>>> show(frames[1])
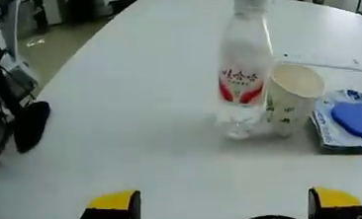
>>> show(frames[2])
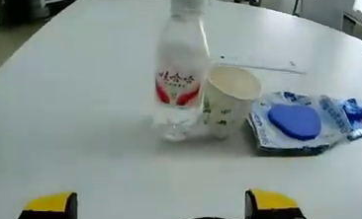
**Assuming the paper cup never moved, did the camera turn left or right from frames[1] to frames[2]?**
right

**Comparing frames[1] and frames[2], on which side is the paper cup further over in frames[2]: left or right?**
left

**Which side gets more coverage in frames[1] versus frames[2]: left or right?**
left

